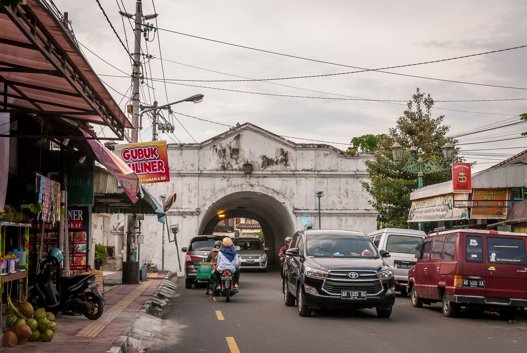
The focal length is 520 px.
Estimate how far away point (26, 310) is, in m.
7.633
